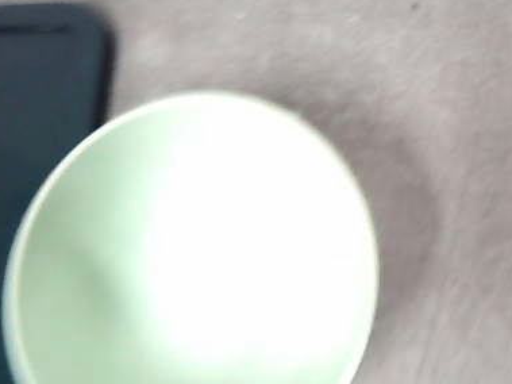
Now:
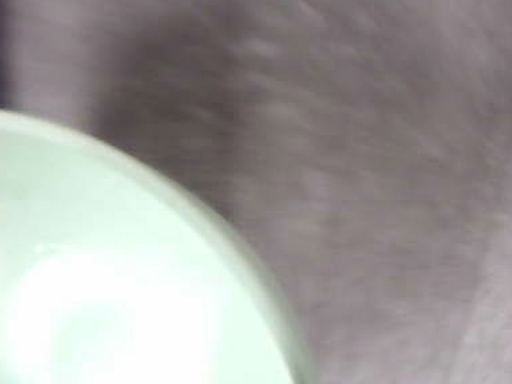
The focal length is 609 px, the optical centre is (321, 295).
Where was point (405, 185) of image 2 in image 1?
[392, 204]
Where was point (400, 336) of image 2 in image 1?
[389, 319]
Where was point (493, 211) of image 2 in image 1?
[457, 221]
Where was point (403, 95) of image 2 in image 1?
[389, 143]
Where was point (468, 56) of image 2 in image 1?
[434, 116]
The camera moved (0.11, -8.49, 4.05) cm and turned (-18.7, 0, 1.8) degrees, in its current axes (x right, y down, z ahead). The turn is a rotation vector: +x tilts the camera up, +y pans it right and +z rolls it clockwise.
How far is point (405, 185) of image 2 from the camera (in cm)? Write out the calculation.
Same point in image 1: (392, 204)
Lens distortion: small
With the camera's turn undone = (392, 204) rotated by (18.7, 0, -1.8) degrees = (393, -21)
Parallax in y = -21 - 185 = -206 px
Pixels from centre = -21 - 295 = -316 px
Depth = (focal length * move down - pixels from centre * move ahead) / parallax = (609 * (-8.49) - (-316) * 4.05) / (-206) = (-5170.41 - (-1279.8)) / (-206) = -3890.61 / (-206) = 18.9 cm
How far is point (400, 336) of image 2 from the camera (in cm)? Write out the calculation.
Same point in image 1: (389, 319)
Lens distortion: small
With the camera's turn undone = (389, 319) rotated by (18.7, 0, -1.8) degrees = (389, 113)
Parallax in y = 113 - 336 = -223 px
Pixels from centre = 113 - 295 = -182 px
Depth = (focal length * move down - pixels from centre * move ahead) / parallax = (609 * (-8.49) - (-182) * 4.05) / (-223) = (-5170.41 - (-737.1)) / (-223) = -4433.31 / (-223) = 19.9 cm
